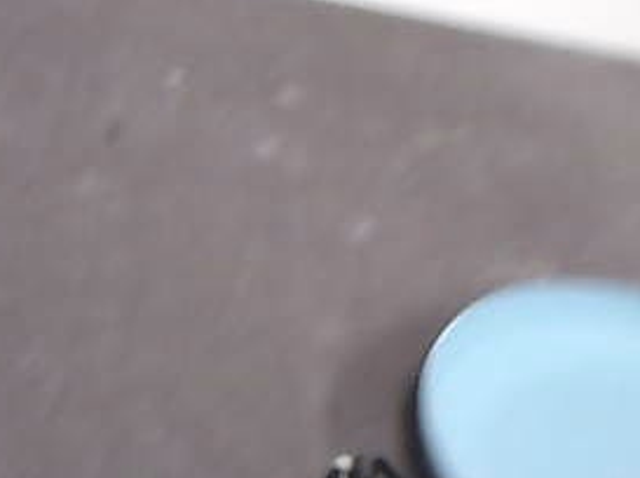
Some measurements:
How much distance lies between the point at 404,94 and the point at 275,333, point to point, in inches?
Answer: That's roughly 11.7 inches.
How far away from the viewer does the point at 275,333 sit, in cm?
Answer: Maybe 40.9 centimeters.
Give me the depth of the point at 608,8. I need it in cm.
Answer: Somewhere near 82.8 centimeters.
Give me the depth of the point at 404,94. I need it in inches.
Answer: I'd estimate 26.3 inches.
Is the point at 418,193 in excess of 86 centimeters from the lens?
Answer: No
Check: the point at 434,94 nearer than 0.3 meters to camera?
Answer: No
